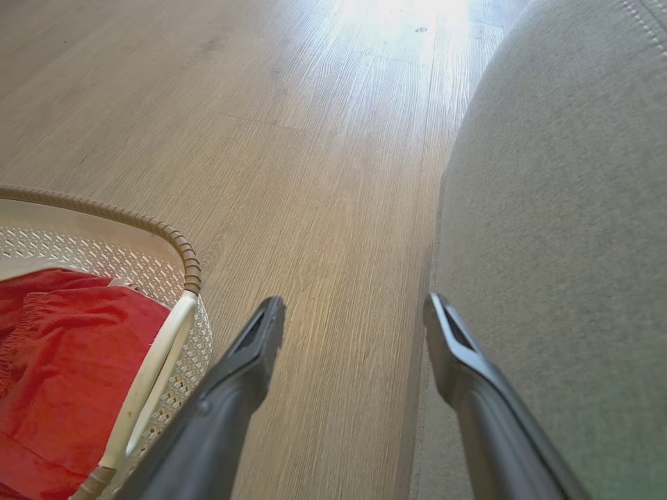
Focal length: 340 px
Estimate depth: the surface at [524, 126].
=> Approx. 197 mm
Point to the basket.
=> [188, 270]
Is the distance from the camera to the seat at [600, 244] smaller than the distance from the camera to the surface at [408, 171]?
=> Yes
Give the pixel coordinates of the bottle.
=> This image doesn't seem to have a bottle in it.
